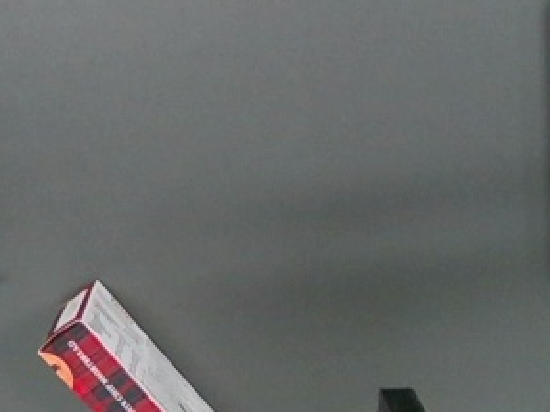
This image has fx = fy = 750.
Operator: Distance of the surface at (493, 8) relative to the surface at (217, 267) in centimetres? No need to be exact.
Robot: 29
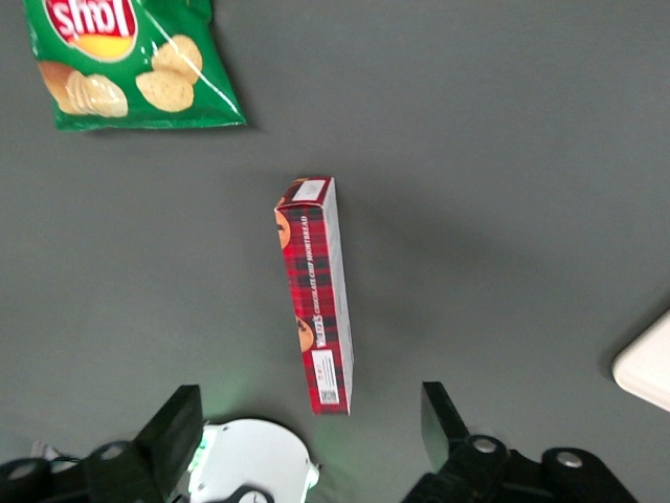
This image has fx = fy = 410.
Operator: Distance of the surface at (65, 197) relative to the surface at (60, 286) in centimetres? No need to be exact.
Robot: 12
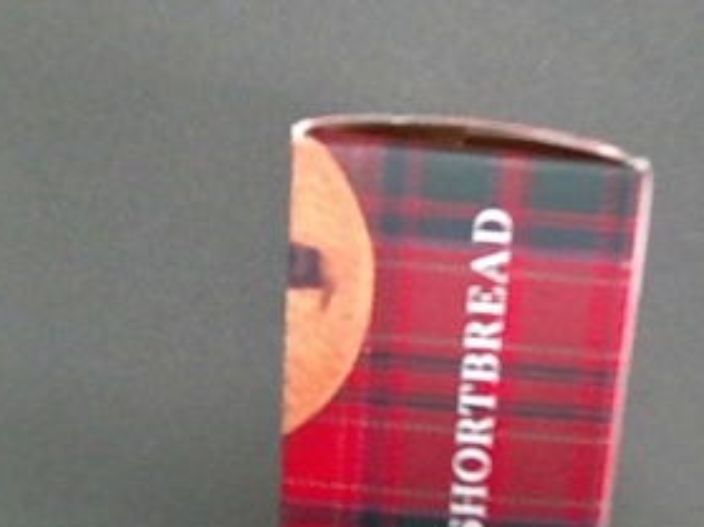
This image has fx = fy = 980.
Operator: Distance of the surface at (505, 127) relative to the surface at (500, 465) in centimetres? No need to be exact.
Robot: 9
